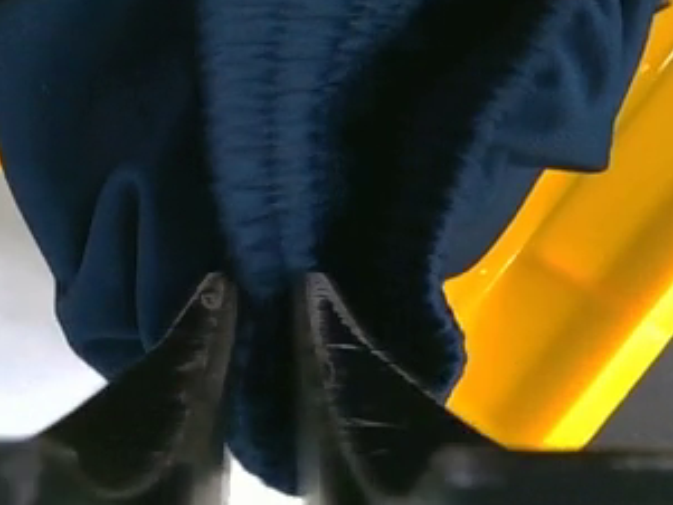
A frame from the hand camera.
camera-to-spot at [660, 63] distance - 28 centimetres
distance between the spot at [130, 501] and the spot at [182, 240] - 11 centimetres
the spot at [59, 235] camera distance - 17 centimetres
